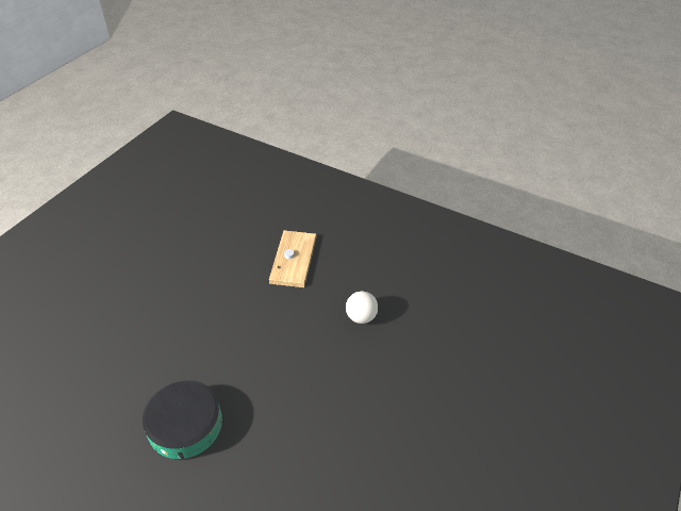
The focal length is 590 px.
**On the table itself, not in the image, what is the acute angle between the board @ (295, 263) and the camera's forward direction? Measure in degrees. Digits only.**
7

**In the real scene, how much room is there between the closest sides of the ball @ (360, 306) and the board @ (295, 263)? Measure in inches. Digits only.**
2.9

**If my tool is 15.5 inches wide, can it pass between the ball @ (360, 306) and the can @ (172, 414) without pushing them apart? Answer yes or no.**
no

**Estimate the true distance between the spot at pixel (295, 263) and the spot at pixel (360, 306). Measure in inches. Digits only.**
5.5

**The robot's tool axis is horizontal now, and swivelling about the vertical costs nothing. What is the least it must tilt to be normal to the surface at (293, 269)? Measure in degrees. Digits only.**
90

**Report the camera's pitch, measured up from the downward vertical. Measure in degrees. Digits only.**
43

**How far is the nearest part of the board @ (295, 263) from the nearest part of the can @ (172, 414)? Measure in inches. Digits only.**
7.5

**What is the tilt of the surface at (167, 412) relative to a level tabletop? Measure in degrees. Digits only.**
0

